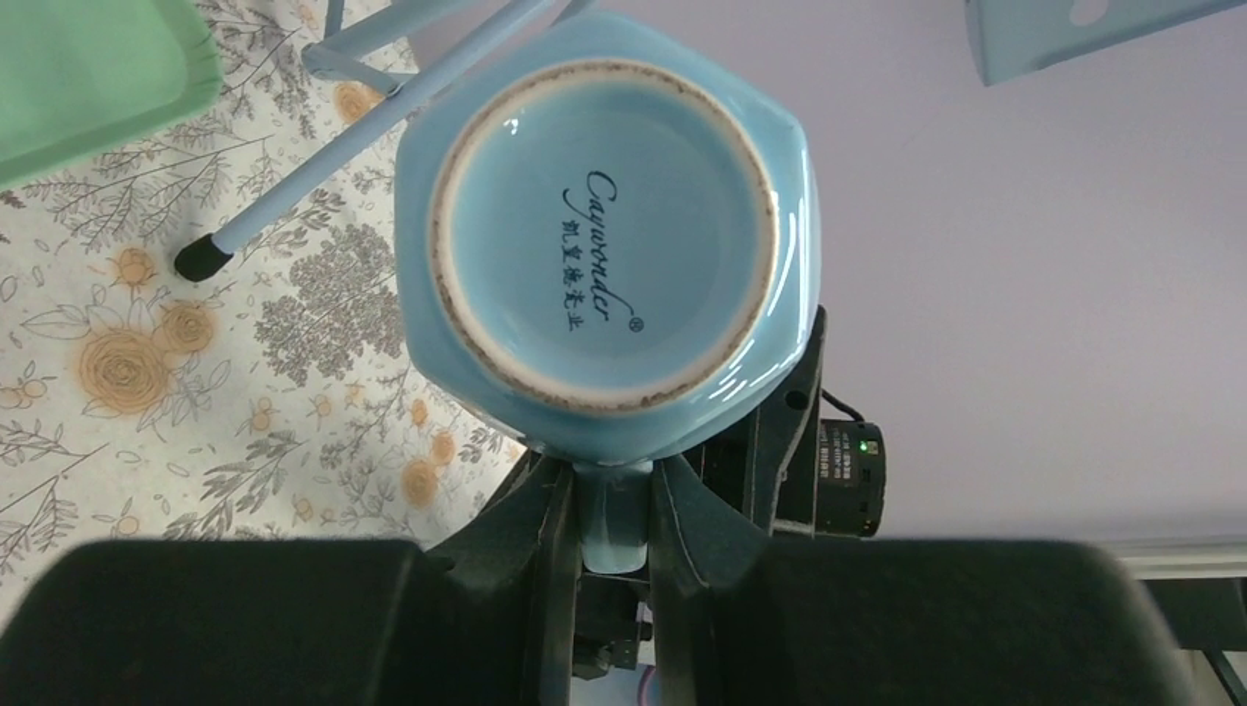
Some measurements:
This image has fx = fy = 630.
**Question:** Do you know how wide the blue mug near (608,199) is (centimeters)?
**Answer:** 6.3 cm.

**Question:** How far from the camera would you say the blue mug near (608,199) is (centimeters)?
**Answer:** 8.6 cm.

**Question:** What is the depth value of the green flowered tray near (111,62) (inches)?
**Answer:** 13.2 in.

